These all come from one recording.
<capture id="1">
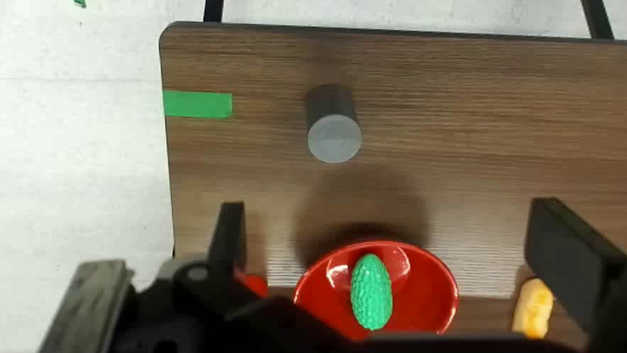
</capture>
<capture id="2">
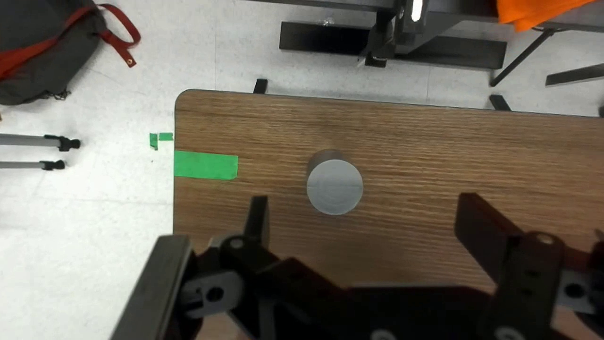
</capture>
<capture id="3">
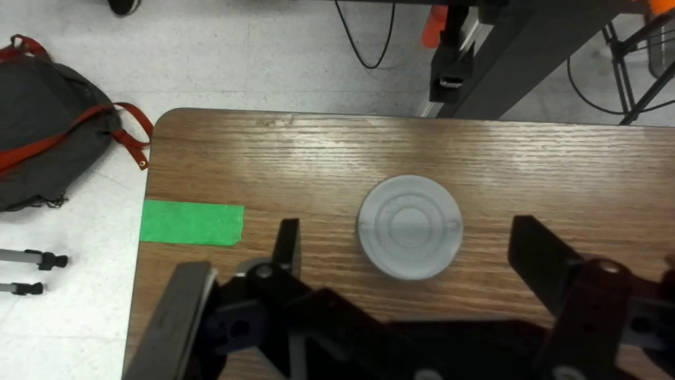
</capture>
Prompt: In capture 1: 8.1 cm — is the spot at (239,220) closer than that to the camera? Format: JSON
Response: {"value": false}

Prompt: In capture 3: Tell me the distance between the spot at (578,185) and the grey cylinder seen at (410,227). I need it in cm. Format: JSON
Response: {"value_cm": 13.3}

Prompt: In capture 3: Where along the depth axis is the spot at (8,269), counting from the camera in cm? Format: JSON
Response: {"value_cm": 93.2}

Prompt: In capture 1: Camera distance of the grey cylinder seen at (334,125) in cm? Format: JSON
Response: {"value_cm": 40.4}

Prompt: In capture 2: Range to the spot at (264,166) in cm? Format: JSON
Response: {"value_cm": 33.2}

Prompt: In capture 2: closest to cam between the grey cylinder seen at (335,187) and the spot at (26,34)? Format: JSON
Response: {"value": "grey cylinder seen at (335,187)"}

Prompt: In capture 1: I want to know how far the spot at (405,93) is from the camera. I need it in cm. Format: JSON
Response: {"value_cm": 46.3}

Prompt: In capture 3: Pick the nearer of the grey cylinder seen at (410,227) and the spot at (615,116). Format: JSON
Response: {"value": "grey cylinder seen at (410,227)"}

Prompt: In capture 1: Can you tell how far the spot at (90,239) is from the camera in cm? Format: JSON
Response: {"value_cm": 140.2}

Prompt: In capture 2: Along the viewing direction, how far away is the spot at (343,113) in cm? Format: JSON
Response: {"value_cm": 32.1}

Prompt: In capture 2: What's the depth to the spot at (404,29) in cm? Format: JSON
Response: {"value_cm": 26.0}

